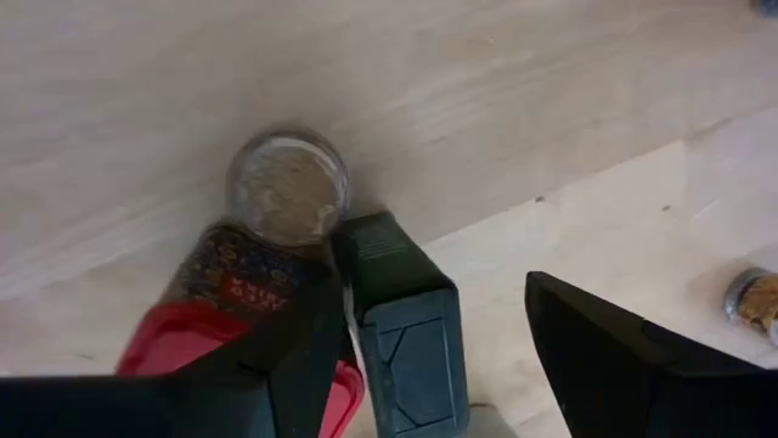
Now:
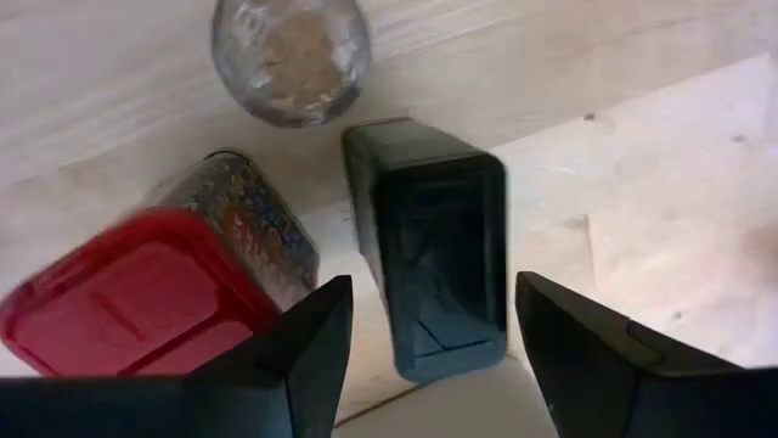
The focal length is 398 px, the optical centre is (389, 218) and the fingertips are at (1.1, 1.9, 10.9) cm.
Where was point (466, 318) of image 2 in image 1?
[433, 399]
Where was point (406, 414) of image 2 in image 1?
out of view
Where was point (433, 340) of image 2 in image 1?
[408, 419]
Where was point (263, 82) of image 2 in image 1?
[262, 218]
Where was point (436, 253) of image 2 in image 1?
[407, 351]
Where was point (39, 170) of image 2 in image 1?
[68, 273]
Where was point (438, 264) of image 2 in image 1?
[408, 361]
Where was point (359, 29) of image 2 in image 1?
[336, 160]
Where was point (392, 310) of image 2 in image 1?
[375, 401]
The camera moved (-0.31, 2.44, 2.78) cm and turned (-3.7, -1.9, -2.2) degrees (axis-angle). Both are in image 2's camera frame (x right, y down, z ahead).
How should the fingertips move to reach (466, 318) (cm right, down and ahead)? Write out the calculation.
Same point in image 1: (433, 399)
Lens distortion: small
Corrected for the turn = (433, 399) rotated by (3.7, 1.9, 2.2) degrees = (439, 371)
Parallax in y = 371 - 318 = 53 px
Pixels from centre = 371 - 218 = 153 px
Depth = (focal length × move down - pixels from centre × move ahead) / parallax = (398 × 2.44 - 153 × 2.78) / 53 = (971.12 - 425.34) / 53 = 545.78 / 53 = 10.3 cm
Right of the camera = (x - centre x) × depth / focal length = (466 - 389) × 10.3 / 398 = 2.0 cm
Down from the camera = (y - centre y) × depth / focal length = (318 - 218) × 10.3 / 398 = 2.6 cm
From the fingertips = (right, down, depth) - fingertips = (2.0, 2.6, 10.3) - (1.1, 1.9, 10.9) = (0.9, 0.7, -0.6) cm
Between the fingers? yes
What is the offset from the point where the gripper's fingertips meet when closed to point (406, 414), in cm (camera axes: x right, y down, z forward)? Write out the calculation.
Same point in image 1: out of view, so can't triangulate
Depth by eye ≈ 19.1 cm
Right of the camera = (x - centre x) × depth / focal length = (406 - 389) × 19.1 / 398 = 0.8 cm
Down from the camera = (y - centre y) × depth / focal length = (414 - 218) × 19.1 / 398 = 9.4 cm
From the fingertips = (right, down, depth) - fingertips = (0.8, 9.4, 19.1) - (1.1, 1.9, 10.9) = (-0.3, 7.5, 8.2) cm
Between the fingers? no
